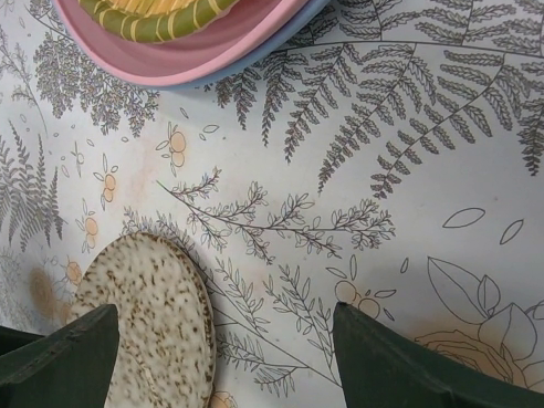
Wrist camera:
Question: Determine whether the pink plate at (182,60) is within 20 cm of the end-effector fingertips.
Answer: Yes.

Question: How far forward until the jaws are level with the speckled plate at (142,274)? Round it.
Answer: 6 cm.

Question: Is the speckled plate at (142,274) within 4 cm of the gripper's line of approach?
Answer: No.

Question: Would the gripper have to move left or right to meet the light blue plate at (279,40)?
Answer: Right.

